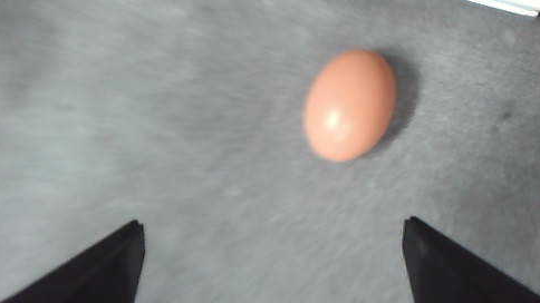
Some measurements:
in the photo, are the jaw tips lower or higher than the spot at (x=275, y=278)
higher
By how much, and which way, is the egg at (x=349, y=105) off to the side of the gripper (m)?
0.036 m right
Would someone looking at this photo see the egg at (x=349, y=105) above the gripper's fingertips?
yes
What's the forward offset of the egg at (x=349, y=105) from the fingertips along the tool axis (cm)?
approximately 12.4 cm
